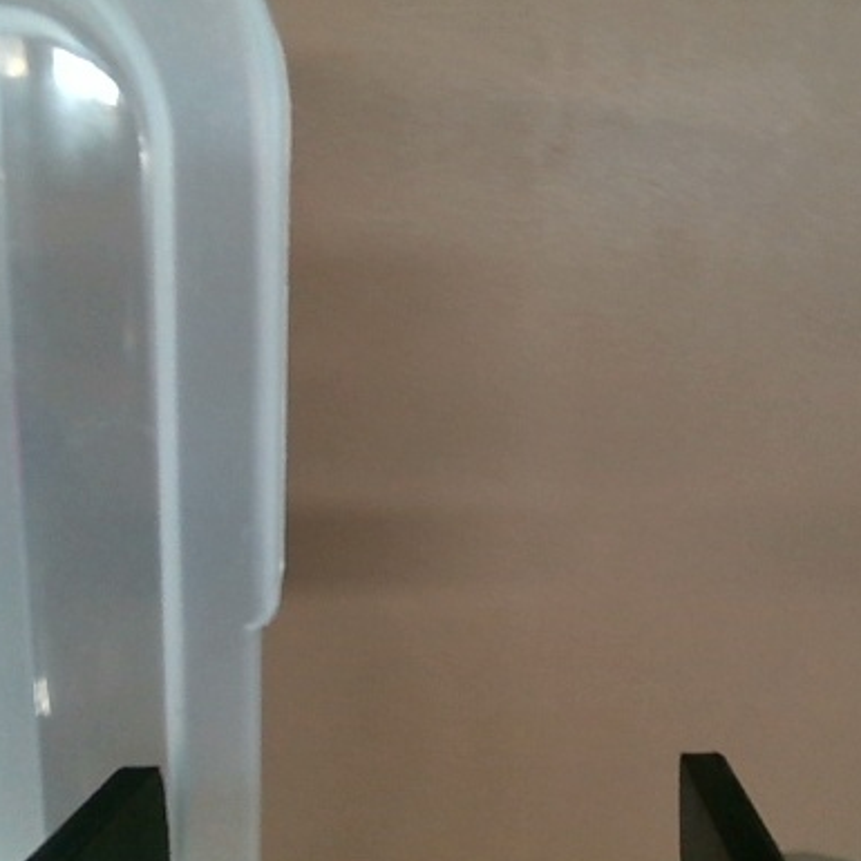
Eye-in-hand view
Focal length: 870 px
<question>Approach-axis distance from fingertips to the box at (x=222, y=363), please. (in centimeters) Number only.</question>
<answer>0.9</answer>
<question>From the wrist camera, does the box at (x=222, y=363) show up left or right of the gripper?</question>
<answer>left</answer>
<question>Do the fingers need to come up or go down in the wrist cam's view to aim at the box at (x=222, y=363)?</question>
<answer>up</answer>
